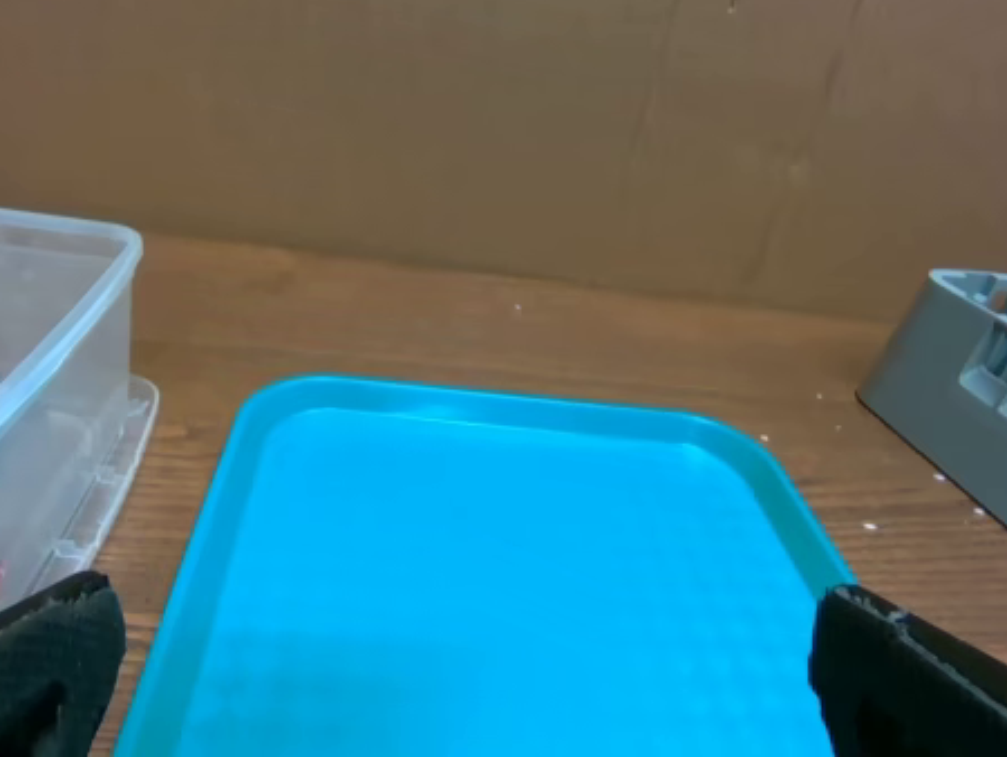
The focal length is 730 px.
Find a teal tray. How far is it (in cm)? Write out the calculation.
Location: (500, 576)
Endpoints: (182, 566), (844, 566)
Size in pixels = 844 - 182 = 662 px
True size: about 30.3 cm
Distance from the camera = focal length * true size / size in pixels = 730 * 30.3 / 662 = 33.4 cm
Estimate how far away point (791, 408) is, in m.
0.506
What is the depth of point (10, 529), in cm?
24.6
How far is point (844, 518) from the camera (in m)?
0.408
